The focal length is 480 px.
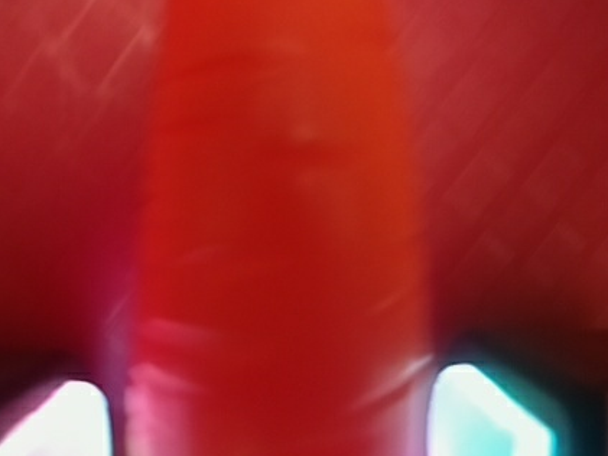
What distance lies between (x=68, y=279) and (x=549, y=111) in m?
0.088

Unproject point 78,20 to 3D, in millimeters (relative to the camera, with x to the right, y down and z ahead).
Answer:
(-37, -35, 74)

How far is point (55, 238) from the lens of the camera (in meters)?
0.078

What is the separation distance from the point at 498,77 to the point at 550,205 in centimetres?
2.4

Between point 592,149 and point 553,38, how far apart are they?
0.021 meters

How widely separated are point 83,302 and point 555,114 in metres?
0.088

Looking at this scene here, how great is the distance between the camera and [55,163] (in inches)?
3.01

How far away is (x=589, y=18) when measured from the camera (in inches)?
3.23

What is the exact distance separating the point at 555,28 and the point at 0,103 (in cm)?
9.6

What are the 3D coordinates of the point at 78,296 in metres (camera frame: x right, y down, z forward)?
(-0.039, 0.012, 0.079)

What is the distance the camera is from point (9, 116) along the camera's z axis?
0.074 m

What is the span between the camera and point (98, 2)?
0.074 m

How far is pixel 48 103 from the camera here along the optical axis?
7.5 centimetres

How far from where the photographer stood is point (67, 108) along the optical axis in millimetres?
75

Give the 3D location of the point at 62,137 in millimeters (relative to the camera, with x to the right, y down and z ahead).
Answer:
(-41, -15, 76)

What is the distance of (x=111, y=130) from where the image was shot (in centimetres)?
7.7

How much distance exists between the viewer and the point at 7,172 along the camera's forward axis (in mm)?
75
